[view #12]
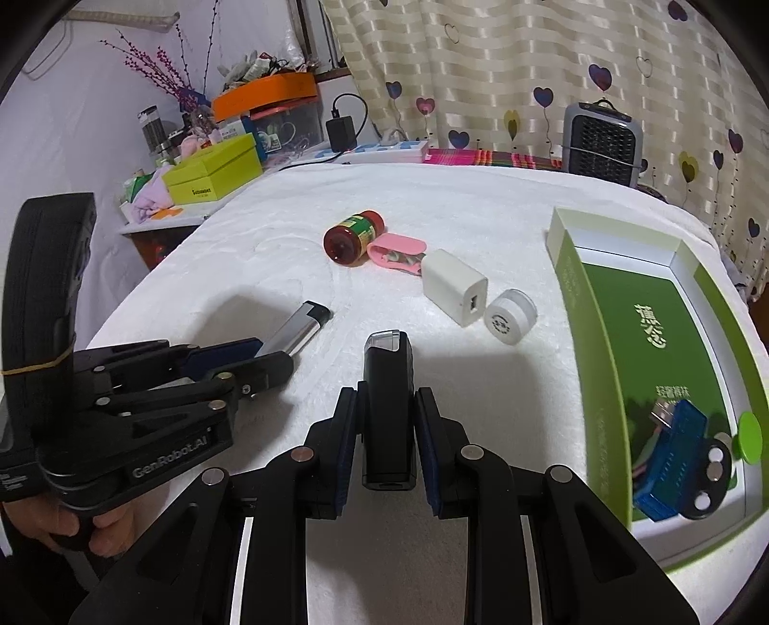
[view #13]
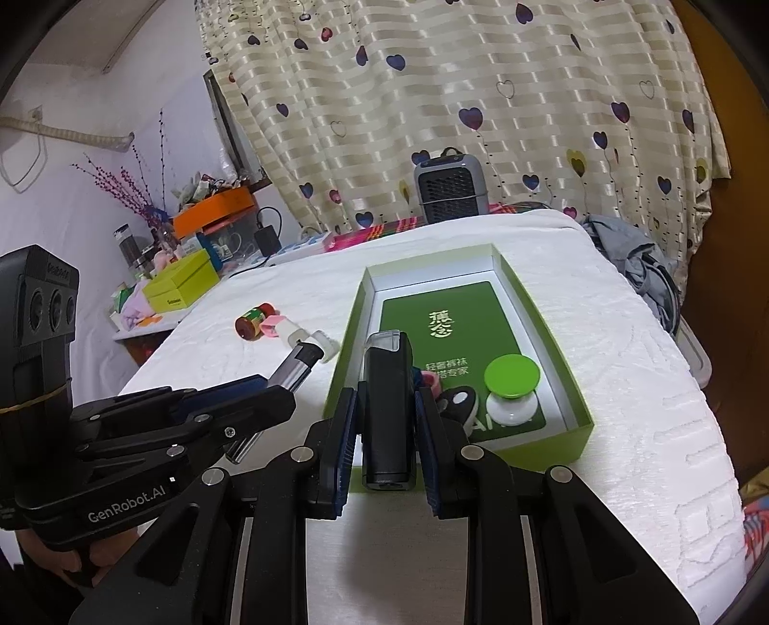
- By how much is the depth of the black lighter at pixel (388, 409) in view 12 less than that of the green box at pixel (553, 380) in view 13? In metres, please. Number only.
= 0.058
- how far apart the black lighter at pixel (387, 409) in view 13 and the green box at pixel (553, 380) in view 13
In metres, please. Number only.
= 0.124
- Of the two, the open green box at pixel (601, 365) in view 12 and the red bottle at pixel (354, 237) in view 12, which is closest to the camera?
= open green box
